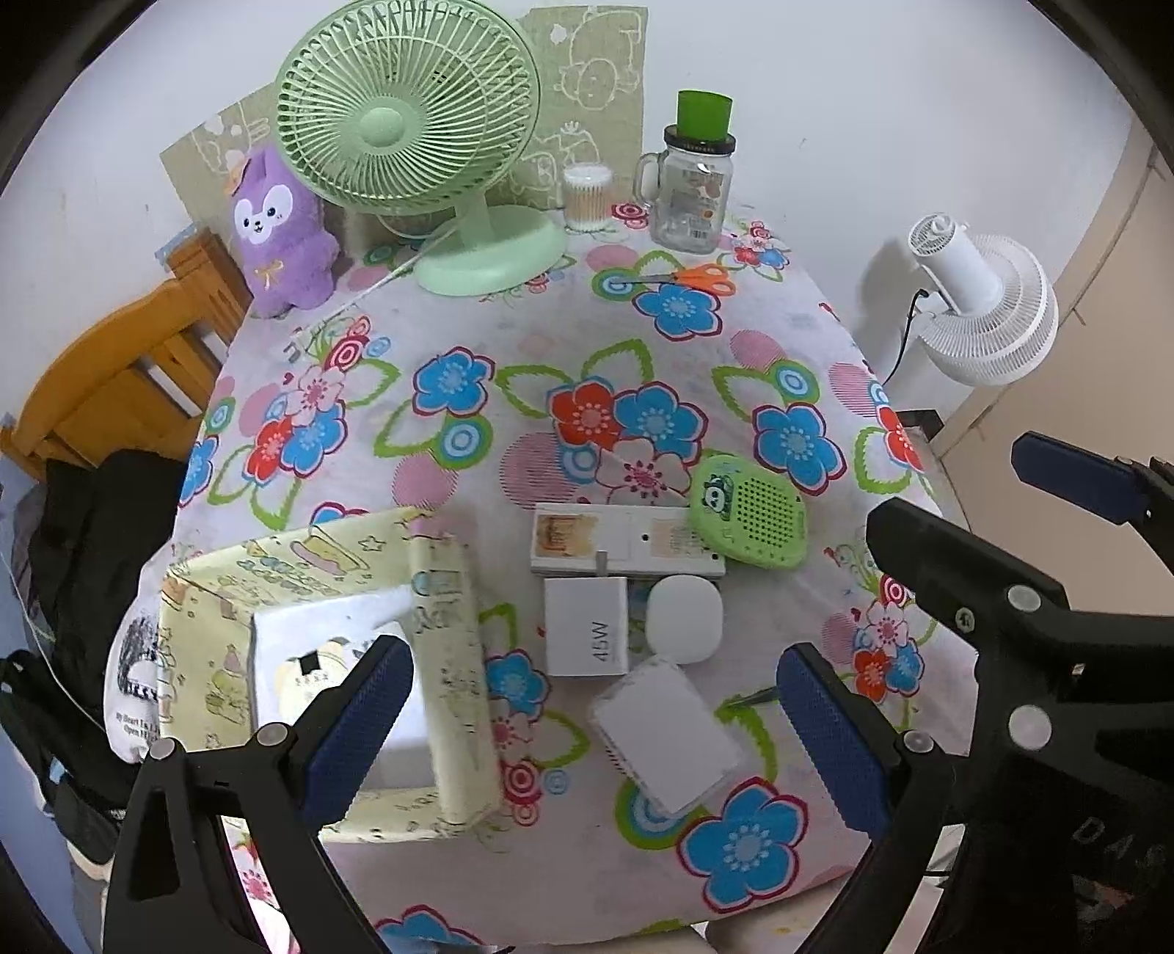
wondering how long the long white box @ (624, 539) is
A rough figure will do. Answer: 11 centimetres
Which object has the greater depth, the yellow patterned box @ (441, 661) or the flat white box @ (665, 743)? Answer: The flat white box
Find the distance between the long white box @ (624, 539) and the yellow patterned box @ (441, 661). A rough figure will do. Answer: 14 centimetres
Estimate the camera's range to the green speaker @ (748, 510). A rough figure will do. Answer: 28 centimetres
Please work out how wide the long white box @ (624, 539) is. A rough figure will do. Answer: 5 centimetres
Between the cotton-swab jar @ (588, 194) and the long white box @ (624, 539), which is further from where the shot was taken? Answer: The cotton-swab jar
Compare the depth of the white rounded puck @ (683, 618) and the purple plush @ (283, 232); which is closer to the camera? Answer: The white rounded puck
